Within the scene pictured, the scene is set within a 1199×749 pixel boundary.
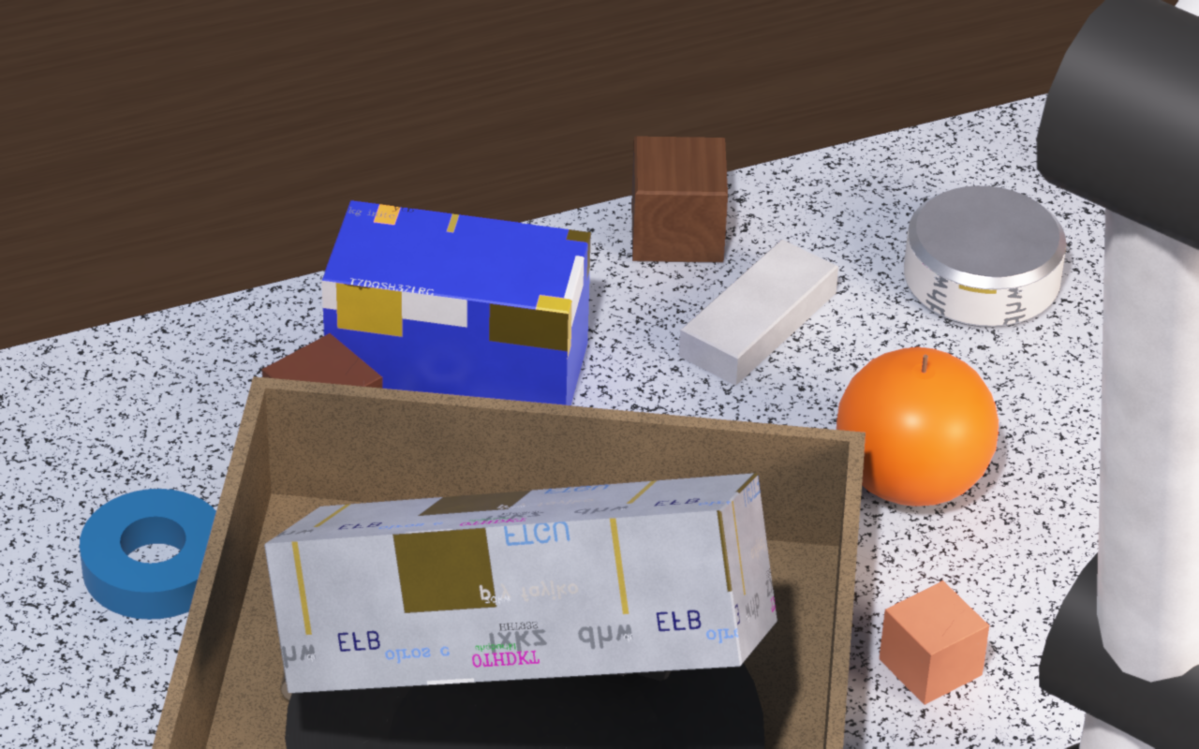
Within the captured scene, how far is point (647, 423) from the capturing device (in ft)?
5.377

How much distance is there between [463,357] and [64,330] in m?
1.290

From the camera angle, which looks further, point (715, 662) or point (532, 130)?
point (532, 130)

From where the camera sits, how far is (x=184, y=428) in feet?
5.698

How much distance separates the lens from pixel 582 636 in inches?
57.60

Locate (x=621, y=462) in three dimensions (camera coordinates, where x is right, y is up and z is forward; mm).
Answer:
(11, -43, 1658)

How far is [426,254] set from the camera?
1723mm

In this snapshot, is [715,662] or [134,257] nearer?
[715,662]

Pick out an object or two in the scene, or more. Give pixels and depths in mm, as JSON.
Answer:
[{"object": "can", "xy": [984, 256], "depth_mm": 1800}, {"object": "box", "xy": [524, 584], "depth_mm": 1465}]

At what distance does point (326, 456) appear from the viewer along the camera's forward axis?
5.502ft

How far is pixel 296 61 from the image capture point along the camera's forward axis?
3247 mm

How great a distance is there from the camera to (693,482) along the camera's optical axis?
1.499 m

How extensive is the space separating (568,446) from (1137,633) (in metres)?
0.362

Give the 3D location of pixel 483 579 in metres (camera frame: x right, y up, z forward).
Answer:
(-0.050, -0.089, 1.470)

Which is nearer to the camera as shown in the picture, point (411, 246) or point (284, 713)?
point (284, 713)

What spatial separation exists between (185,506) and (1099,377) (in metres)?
0.485

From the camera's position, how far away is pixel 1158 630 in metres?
1.381

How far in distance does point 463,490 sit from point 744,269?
244 millimetres
